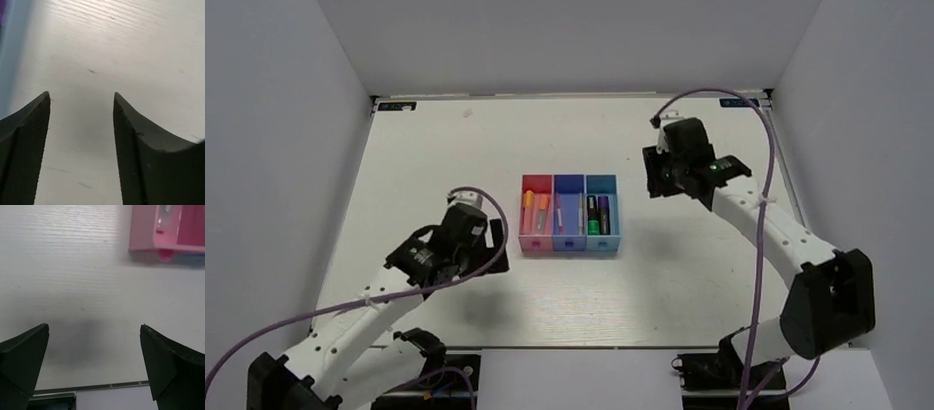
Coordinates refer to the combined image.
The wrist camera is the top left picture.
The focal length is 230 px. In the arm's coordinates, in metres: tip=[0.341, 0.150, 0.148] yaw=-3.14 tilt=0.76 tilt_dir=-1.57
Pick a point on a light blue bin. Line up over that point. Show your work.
Light blue bin: pixel (17, 26)
Going straight down, the gripper lands at: (85, 71)
Offset right in the image: about -0.070 m
Offset up in the image: about 0.050 m
Image right, in the arm's axes = (cos(yaw), sin(yaw)) = (cos(-3.14), sin(-3.14)) = (-1.000, -0.002)
Image up, in the arm's axes = (-sin(yaw), cos(yaw)) = (0.002, -1.000)
Move = offset right * image right + offset up * image up = -0.070 * (-1.000, -0.002) + 0.050 * (0.002, -1.000) = (0.070, -0.050) m
Goal = tip + move = (0.341, 0.150) + (0.070, -0.050) = (0.411, 0.100) m
Length of the move = sqrt(0.070^2 + (-0.050)^2) = 0.086 m
Lined up before the move (within 0.02 m)? 0.086 >= 0.02, so no
